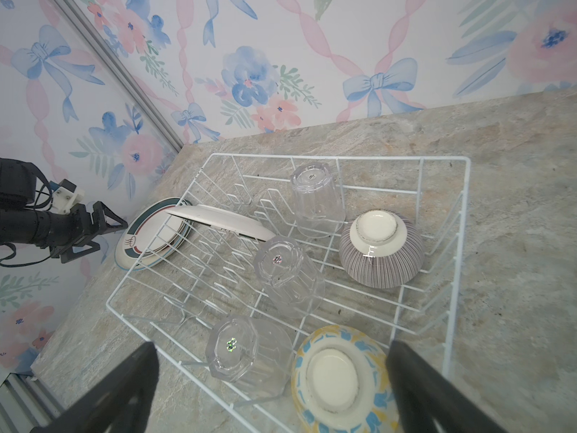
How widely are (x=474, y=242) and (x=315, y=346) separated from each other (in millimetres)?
259

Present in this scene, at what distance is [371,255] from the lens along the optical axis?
1.040 ft

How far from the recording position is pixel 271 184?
0.575 metres

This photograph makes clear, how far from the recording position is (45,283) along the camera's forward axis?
57.1 centimetres

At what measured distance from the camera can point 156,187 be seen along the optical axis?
2.525 feet

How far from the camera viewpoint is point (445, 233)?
37.4 cm

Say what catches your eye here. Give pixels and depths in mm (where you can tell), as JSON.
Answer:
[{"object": "yellow-blue bowl", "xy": [342, 377], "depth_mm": 246}, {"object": "white wire dish rack", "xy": [459, 224]}, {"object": "plate", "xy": [218, 221], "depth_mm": 312}, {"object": "upturned purple-striped bowl", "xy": [382, 248], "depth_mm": 314}]

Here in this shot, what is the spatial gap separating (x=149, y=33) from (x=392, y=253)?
2.423 ft

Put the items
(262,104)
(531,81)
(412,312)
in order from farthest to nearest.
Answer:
(262,104) → (531,81) → (412,312)

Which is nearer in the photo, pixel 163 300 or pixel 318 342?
pixel 318 342

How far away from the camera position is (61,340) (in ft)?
1.729

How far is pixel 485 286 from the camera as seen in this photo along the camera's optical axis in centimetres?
32.0

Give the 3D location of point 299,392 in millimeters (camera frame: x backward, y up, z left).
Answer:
(-260, -175, -10)

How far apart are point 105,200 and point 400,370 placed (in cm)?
84.6

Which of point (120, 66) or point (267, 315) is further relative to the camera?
point (120, 66)

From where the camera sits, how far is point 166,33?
0.584m

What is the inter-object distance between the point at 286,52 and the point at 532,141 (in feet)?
1.532

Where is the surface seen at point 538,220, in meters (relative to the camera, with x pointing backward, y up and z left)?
(-0.343, -0.005, -0.327)
